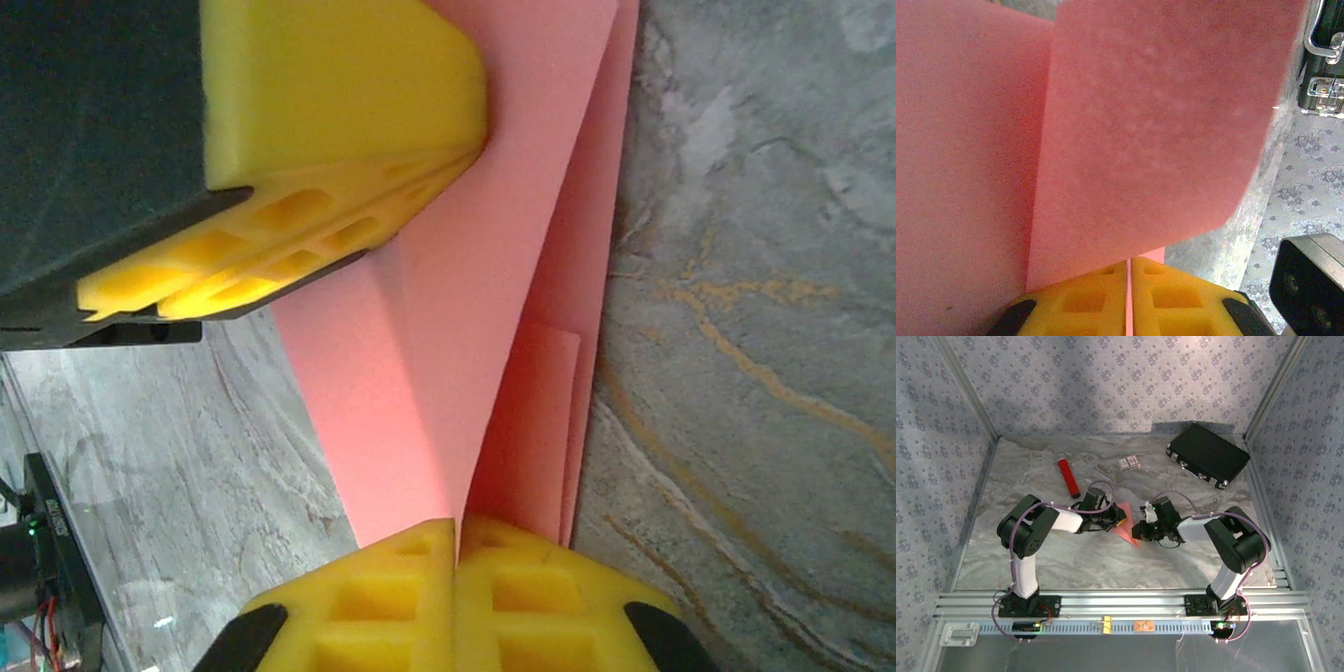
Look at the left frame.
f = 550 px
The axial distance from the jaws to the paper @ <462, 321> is 0.016 m.
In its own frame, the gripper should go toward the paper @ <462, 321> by 0.001 m to the right and 0.034 m up.
